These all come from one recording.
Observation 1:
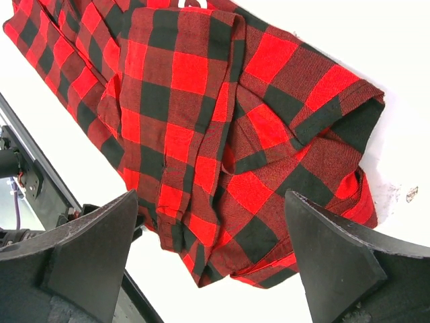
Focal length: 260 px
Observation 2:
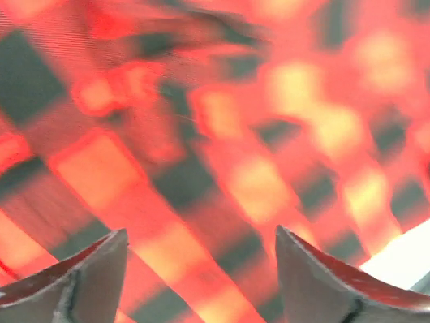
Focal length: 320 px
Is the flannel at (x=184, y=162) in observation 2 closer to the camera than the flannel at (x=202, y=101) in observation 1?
Yes

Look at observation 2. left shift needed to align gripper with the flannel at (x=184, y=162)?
Yes

